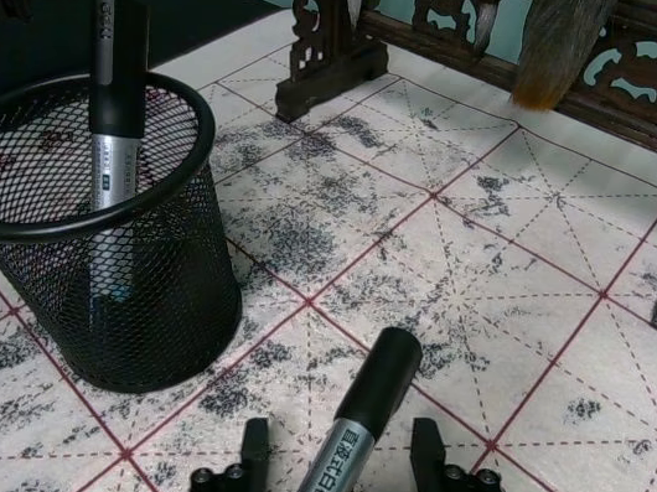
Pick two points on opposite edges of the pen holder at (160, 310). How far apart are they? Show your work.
Real size ≈ 12.0 cm
Edge pixels: (58, 81), (104, 387)
Size in pixels = sqrt((104 - 58)^2 + (387 - 81)^2) = 309 px
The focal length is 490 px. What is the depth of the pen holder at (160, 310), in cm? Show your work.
Distance = focal length * real size / size in pixels = 490 * 12.0 / 309 = 19.0 cm
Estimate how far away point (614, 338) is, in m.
0.22
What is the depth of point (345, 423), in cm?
17.9
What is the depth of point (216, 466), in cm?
18.5
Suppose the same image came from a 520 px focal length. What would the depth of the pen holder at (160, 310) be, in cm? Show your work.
Distance = focal length * real size / size in pixels = 520 * 12.0 / 309 = 20.2 cm
